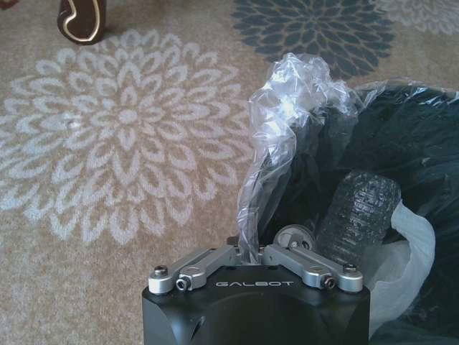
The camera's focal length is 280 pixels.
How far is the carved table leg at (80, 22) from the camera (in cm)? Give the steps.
Actual size: about 8.5 cm
Edges: (57, 22), (105, 22)
Size in pixels = 105 - 57 = 48 px
Distance = focal length * actual size / size in pixels = 280 * 8.5 / 48 = 49.6 cm
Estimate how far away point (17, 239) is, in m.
0.388
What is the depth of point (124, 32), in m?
0.583
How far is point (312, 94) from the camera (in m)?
0.186
